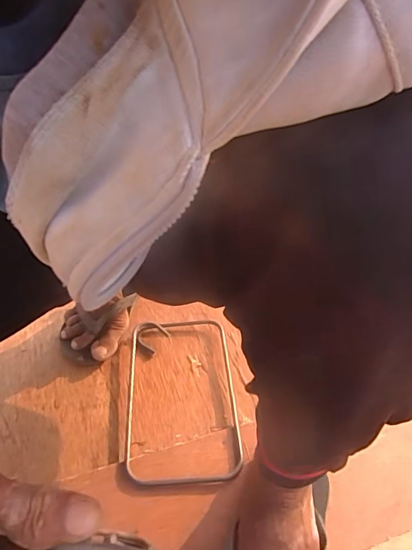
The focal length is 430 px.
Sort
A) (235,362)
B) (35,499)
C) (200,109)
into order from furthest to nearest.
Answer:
1. (235,362)
2. (35,499)
3. (200,109)

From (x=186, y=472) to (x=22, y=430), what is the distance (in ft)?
0.72

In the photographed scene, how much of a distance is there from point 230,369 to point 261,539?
25.2cm

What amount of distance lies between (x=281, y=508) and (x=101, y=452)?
0.771 ft

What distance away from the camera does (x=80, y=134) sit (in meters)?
0.11

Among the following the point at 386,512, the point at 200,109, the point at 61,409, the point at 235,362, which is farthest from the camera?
the point at 235,362

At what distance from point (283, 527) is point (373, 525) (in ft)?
0.45

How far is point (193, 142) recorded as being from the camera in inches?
3.99

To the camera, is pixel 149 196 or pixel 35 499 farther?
pixel 35 499

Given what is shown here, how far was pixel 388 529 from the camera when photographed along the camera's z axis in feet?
1.54

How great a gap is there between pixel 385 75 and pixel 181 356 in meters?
0.57

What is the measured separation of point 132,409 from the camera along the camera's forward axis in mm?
575

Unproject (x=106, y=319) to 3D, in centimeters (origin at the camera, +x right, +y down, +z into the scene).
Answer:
(-15.1, 6.7, 64.2)

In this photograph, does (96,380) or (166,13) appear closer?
(166,13)

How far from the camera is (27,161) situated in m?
0.12

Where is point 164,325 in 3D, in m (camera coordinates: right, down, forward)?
(-0.069, 0.082, 0.698)

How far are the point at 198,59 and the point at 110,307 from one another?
1.840 feet

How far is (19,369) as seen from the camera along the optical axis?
2.048 feet

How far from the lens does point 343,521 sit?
1.528 feet

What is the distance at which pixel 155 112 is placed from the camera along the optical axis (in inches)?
4.25

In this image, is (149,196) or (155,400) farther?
(155,400)

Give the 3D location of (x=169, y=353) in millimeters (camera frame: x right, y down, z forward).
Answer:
(-57, 121, 657)

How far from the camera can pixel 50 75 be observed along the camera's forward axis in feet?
0.39
